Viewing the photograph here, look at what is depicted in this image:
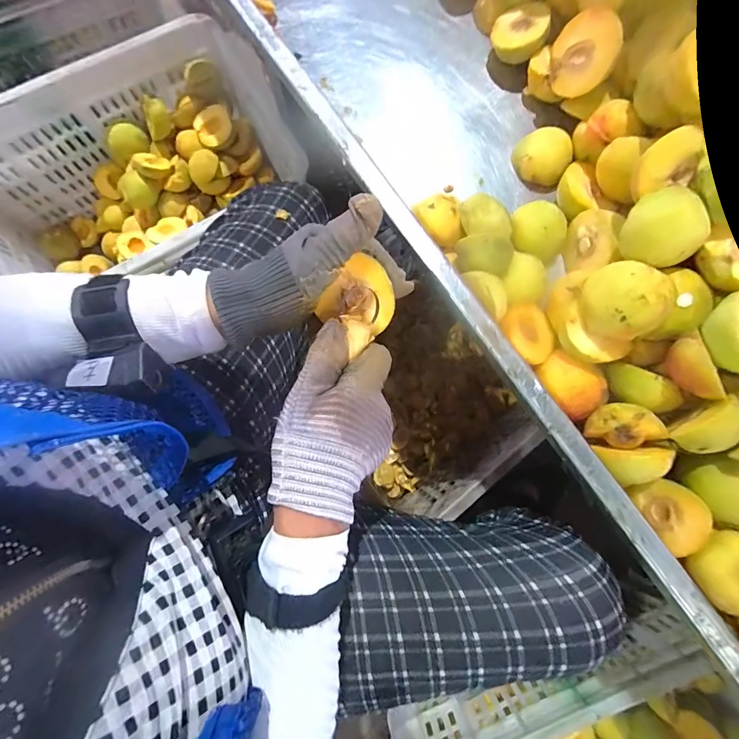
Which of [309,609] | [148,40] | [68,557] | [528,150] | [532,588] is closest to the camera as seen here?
[68,557]

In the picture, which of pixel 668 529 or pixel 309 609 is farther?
pixel 668 529

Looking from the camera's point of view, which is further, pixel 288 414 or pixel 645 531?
pixel 645 531

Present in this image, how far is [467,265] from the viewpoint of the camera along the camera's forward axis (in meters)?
0.370

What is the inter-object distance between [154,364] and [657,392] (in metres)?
0.405

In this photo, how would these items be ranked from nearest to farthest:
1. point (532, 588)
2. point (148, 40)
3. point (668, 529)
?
point (532, 588), point (668, 529), point (148, 40)

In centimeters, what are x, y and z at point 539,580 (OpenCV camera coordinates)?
(13.3, 16.5, 29.4)

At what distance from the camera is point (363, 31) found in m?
0.464

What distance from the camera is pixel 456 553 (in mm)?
325

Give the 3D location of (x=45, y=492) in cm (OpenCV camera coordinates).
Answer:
(-15.9, 6.0, 18.4)

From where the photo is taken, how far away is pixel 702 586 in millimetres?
306

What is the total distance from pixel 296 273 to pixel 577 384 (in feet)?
0.886

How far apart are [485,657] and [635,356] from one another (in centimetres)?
29.6

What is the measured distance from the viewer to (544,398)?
13.00 inches

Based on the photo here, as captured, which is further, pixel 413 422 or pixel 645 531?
pixel 413 422

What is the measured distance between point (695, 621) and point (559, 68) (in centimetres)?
52.6

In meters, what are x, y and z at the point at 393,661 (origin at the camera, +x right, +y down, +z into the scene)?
(0.019, 0.230, 0.296)

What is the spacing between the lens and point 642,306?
0.303 m

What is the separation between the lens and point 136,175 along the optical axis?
64.9 cm

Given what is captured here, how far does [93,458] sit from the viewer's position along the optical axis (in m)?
0.219

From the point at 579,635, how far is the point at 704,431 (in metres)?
0.187

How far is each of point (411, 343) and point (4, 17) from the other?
81.0 centimetres

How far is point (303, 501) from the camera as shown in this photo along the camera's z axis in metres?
0.235
